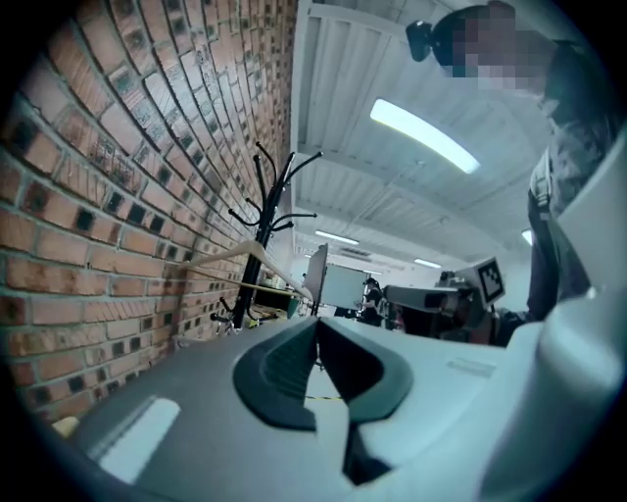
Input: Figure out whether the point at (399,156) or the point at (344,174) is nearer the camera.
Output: point at (399,156)
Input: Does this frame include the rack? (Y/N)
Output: Y.
